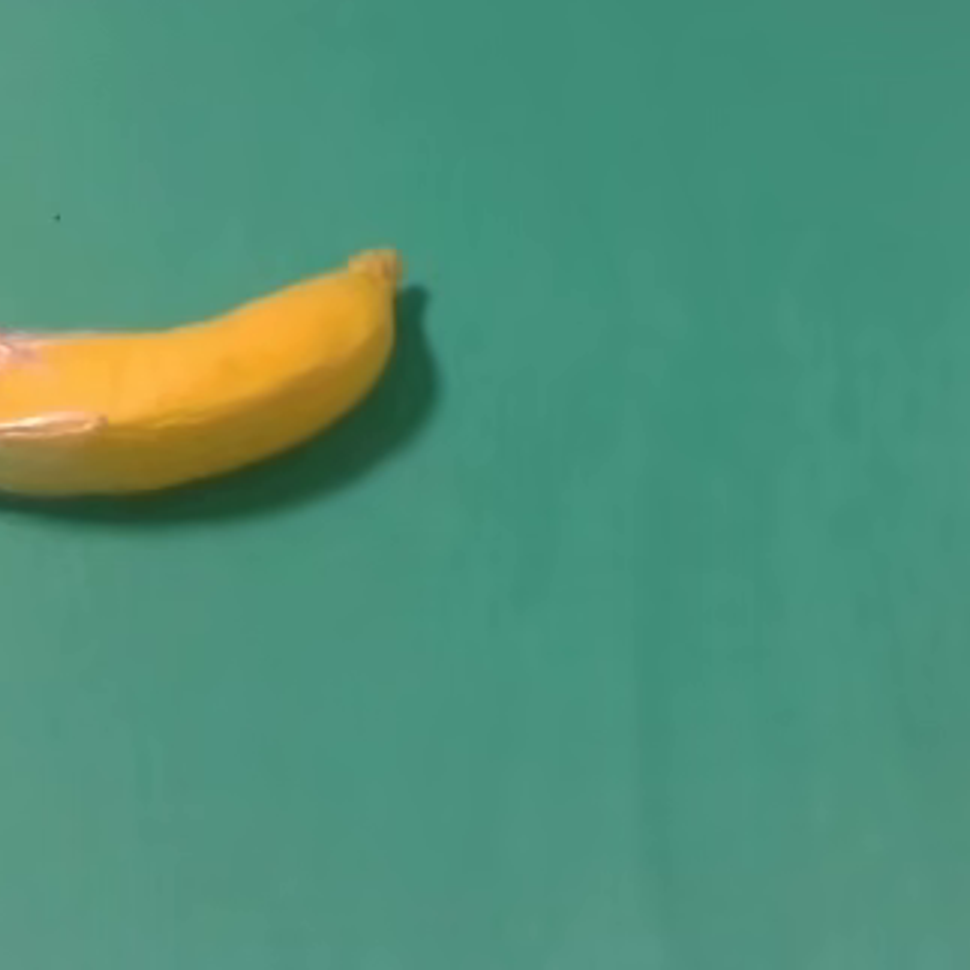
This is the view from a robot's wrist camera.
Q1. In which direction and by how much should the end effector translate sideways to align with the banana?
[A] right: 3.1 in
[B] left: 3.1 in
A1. B

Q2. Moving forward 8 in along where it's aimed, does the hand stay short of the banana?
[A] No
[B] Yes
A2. B

